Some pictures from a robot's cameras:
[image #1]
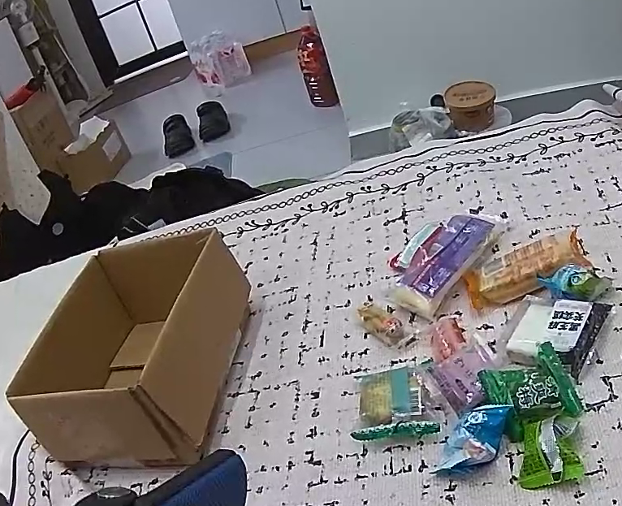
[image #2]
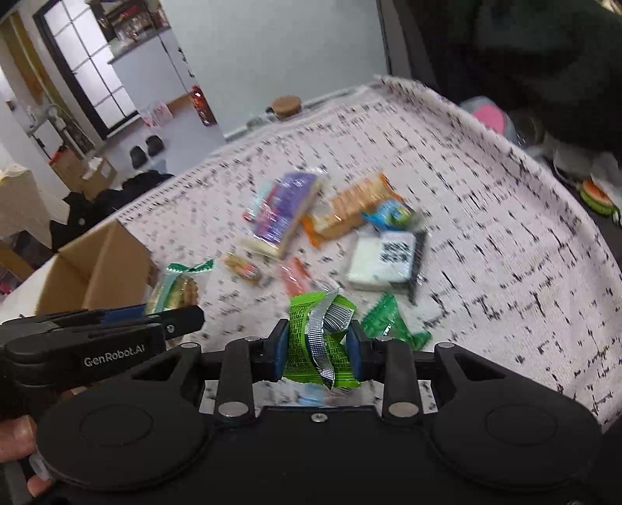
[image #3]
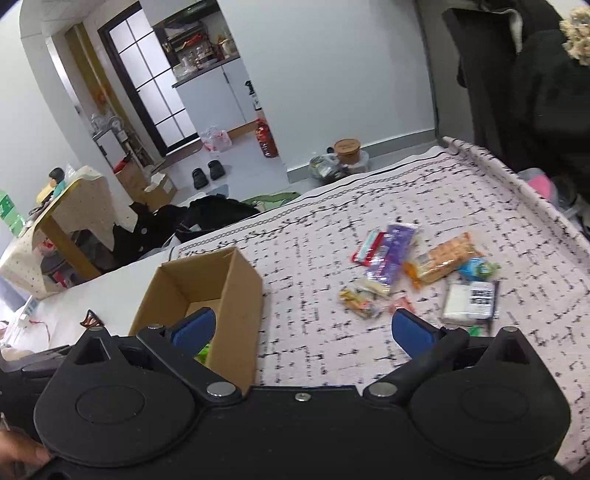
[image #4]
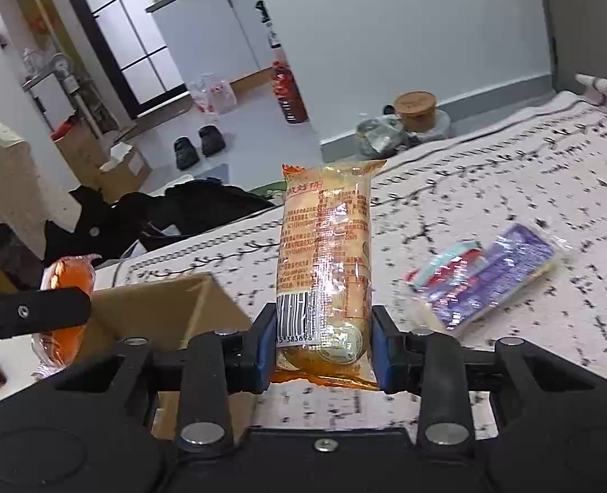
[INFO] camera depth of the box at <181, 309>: 0.33 m
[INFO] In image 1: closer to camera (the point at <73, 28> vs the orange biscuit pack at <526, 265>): the orange biscuit pack at <526, 265>
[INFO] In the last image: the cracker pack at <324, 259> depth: 0.13 m
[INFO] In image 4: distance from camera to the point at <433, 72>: 1.27 m
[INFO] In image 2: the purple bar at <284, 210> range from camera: 0.31 m
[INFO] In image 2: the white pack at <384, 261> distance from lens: 0.24 m
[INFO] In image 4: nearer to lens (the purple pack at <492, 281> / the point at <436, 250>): the purple pack at <492, 281>
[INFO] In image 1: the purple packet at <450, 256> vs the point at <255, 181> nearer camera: the purple packet at <450, 256>
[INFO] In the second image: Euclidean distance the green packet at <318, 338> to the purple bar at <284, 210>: 0.21 m
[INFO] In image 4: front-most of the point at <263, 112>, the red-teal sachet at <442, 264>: the red-teal sachet at <442, 264>
